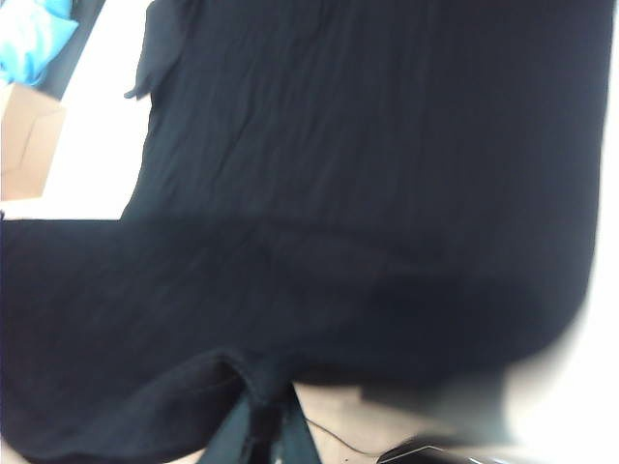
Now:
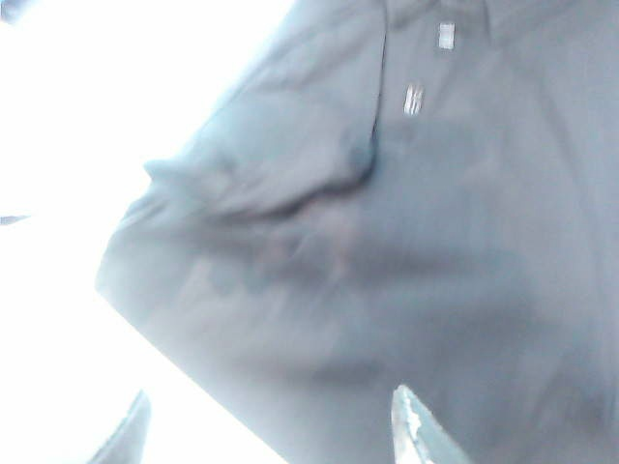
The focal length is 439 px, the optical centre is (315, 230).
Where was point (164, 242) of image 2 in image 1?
[173, 156]
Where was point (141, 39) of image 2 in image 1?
[136, 54]
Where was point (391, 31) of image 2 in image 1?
out of view
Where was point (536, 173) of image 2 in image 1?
out of view
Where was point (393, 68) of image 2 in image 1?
out of view
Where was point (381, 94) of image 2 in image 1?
out of view
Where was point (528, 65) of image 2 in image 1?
out of view
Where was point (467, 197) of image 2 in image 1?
out of view
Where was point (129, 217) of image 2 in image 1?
[144, 162]
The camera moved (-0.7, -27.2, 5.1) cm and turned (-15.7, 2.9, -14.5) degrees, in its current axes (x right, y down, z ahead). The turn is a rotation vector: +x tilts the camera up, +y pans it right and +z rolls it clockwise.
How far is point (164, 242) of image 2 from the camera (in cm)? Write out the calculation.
Match in image 1: (173, 156)
Lens distortion: small
Corrected for the turn = (173, 156) rotated by (15.7, -2.9, 14.5) degrees = (174, -21)
Shift in y = -21 - 242 = -263 px
Pixels from centre = -21 - 230 = -251 px
Depth = (focal length * move down - pixels from centre * move ahead) / shift = (439 * (-27.2) - (-251) * 5.1) / (-263) = (-11940.8 - (-1280.1)) / (-263) = -10660.7 / (-263) = 40.5 cm
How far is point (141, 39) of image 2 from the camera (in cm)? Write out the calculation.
Match in image 1: (136, 54)
Lens distortion: small
Corrected for the turn = (136, 54) rotated by (15.7, -2.9, 14.5) degrees = (151, -168)
Shift in y = -168 - 39 = -207 px
Pixels from centre = -168 - 230 = -398 px
Depth = (focal length * move down - pixels from centre * move ahead) / shift = (439 * (-27.2) - (-398) * 5.1) / (-207) = (-11940.8 - (-2029.8)) / (-207) = -9911 / (-207) = 47.9 cm
